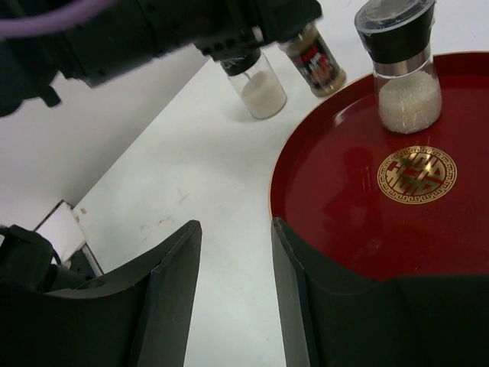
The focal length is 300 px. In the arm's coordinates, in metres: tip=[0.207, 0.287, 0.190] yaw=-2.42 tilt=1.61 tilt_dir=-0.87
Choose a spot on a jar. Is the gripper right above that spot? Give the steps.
Jar: pixel (252, 76)
Going straight down, the gripper lands at: (336, 323)
Offset right in the picture ≈ -0.026 m
Offset up in the picture ≈ 0.311 m
Picture right, in the arm's axes = (cos(yaw), sin(yaw)) = (cos(-2.42), sin(-2.42)) = (-0.751, -0.661)
Picture up, in the arm's axes = (-sin(yaw), cos(yaw)) = (0.661, -0.751)
Move = offset right × picture right + offset up × picture up = -0.026 × (-0.751, -0.661) + 0.311 × (0.661, -0.751) = (0.225, -0.216) m
Target = tip + move = (0.207, 0.287) + (0.225, -0.216) = (0.432, 0.071) m
Distance to move = √(0.225² + (-0.216)²) = 0.312 m
Lined up (within 0.02 m)? 0.312 ≥ 0.02, so no
